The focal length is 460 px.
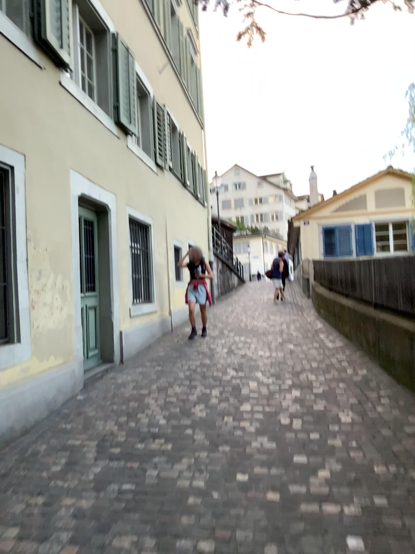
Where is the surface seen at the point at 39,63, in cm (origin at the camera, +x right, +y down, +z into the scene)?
(-151, -187, 413)

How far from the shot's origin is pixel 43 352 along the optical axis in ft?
13.4

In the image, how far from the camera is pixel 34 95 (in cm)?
405

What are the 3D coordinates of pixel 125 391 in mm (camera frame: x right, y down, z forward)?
(-860, 1277, 4867)

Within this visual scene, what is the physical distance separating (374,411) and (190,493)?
204 cm

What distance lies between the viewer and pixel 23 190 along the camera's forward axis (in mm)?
3842

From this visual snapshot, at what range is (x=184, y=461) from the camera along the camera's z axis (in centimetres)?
310

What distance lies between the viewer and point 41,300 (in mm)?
4113

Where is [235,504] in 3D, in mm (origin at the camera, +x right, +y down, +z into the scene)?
(163, 1310, 2584)

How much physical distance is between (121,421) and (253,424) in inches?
43.9

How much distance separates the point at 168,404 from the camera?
439 cm

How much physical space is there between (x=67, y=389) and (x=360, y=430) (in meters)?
2.75

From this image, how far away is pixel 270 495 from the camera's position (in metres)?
2.66

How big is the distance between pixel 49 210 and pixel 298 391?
10.2 ft

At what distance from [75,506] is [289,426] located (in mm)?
1916

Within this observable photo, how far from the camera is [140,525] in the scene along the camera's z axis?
7.93 ft

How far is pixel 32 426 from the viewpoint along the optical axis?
3.79m
